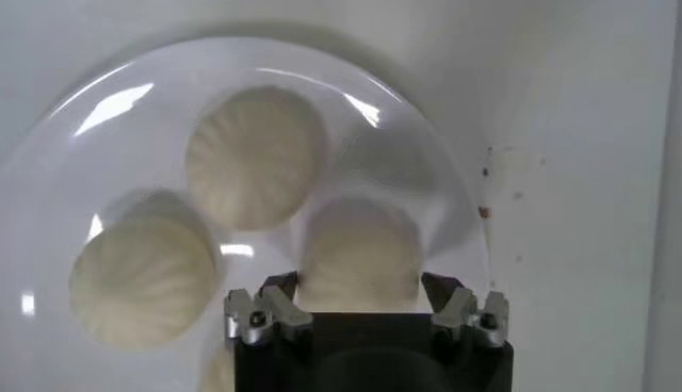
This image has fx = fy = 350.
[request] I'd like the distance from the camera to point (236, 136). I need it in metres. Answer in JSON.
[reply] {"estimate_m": 0.220}
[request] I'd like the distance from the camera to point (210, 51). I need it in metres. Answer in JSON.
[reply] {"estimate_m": 0.216}
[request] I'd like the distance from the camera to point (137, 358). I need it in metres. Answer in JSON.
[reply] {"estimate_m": 0.229}
